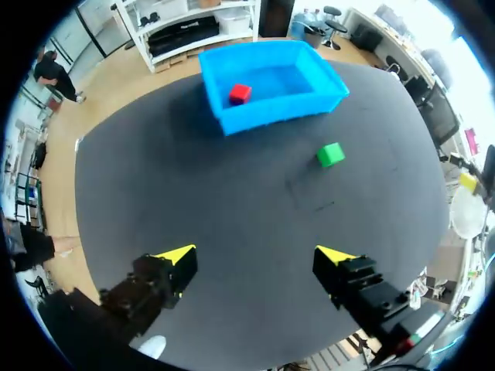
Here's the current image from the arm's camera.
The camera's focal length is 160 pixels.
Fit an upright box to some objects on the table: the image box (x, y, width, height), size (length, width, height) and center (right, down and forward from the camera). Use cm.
1. green cube: [316, 143, 29, 24], [3.6, 3.1, 2.9], [13.5, -4.9, 24.2] cm

